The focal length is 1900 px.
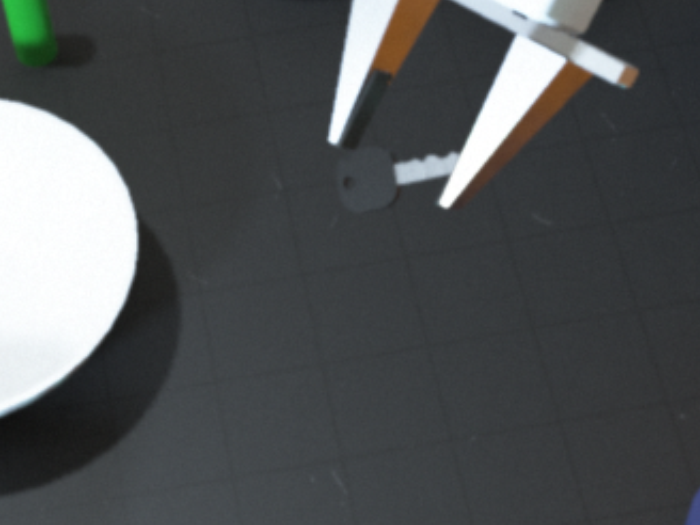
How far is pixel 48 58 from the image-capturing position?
1025 millimetres

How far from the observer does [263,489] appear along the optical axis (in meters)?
0.89

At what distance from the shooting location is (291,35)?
103.6 centimetres

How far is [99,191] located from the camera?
93.3 centimetres
